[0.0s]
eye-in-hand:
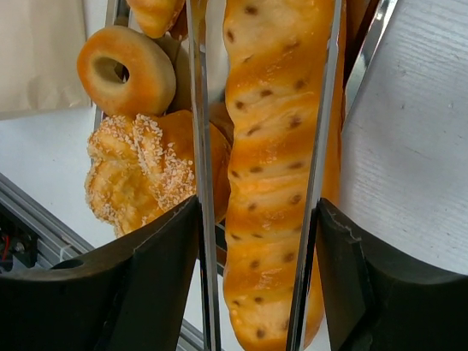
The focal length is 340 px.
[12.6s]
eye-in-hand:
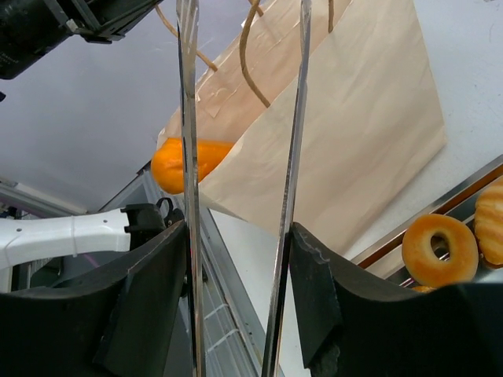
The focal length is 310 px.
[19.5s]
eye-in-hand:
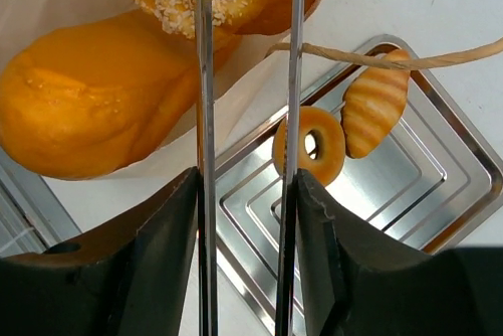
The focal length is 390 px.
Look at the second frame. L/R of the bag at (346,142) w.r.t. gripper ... Right
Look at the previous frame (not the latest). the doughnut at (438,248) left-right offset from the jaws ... Right: 0.244 metres
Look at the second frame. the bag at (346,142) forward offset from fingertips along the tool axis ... 0.169 metres
